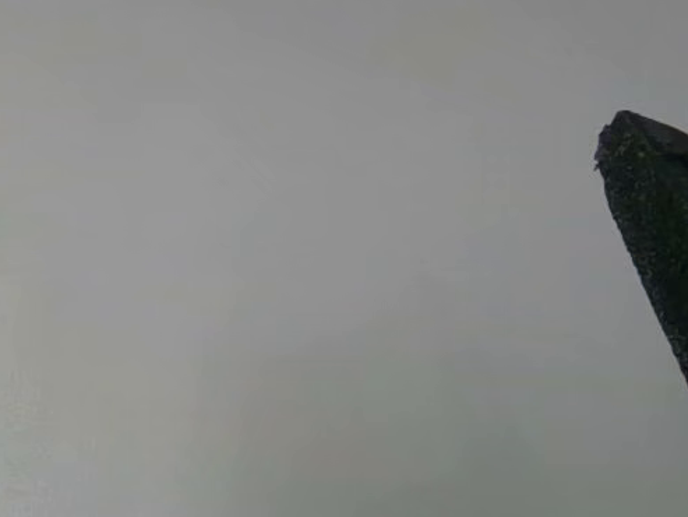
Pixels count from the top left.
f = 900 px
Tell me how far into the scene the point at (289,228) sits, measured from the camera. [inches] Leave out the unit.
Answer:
11.3
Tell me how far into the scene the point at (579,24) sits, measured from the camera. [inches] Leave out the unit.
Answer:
15.4
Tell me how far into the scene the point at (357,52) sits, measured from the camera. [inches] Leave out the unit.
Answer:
13.9
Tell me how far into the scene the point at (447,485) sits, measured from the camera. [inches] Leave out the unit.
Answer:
9.4
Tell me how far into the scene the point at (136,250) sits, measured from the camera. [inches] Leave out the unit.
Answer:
10.6
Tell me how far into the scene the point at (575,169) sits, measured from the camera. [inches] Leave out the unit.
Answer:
12.9
